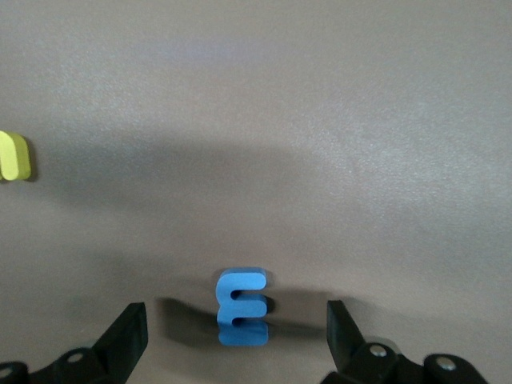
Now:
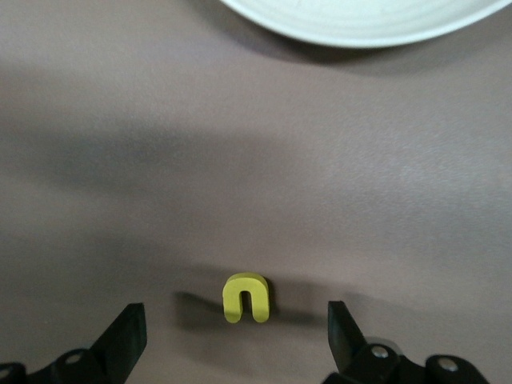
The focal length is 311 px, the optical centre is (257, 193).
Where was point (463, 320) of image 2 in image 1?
[225, 179]
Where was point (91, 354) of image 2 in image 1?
on the gripper
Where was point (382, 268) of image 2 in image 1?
[139, 123]
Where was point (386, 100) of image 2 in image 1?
out of view
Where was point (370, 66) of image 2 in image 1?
out of view
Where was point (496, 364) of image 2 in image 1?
[260, 225]
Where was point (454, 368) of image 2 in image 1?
on the gripper
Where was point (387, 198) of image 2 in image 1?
[139, 45]
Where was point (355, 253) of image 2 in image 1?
[110, 107]
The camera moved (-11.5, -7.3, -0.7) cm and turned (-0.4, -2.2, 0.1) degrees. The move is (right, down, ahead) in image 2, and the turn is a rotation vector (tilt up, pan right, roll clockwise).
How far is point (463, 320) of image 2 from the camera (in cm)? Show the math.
In image 1: (225, 179)
Lens distortion: small
Corrected for the turn = (225, 179) rotated by (0.4, 2.2, -0.1) degrees = (237, 177)
Disparity in x = 237 − 463 = -226 px
Pixels from centre = 237 − 257 = -20 px
Depth = (focal length × move right − pixels from centre × move ahead) ÷ disparity = (311 × (-11.5) − (-20) × (-0.7)) ÷ (-226) = (-3576.5 − 14) ÷ (-226) = -3590.5 ÷ (-226) = 15.9 cm
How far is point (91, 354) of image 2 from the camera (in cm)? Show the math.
In image 1: it moves with the camera, so can't triangulate
Depth ≈ 10.6 cm
